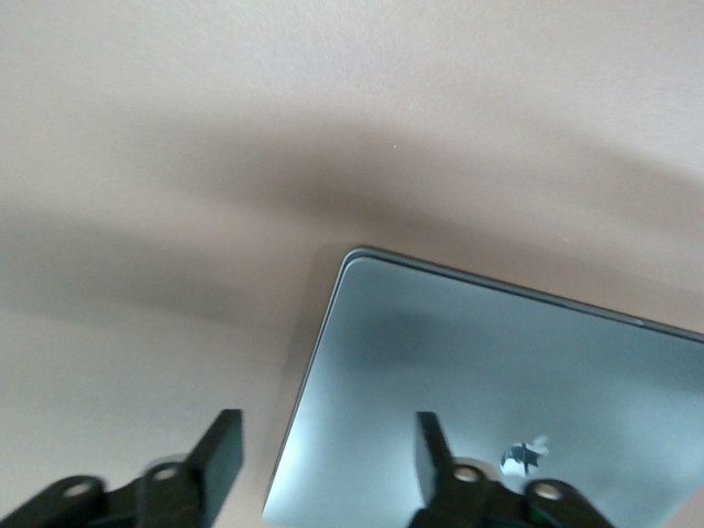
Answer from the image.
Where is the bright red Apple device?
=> The Apple device isn't red; it's silvery blue-grey, at the lower right.
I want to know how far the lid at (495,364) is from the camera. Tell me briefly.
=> Roughly 249 millimetres.
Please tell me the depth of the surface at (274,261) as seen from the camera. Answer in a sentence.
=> The camera is 214 millimetres from the surface at (274,261).
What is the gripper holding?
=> The gripper isn't holding anything.
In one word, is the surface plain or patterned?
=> Plain
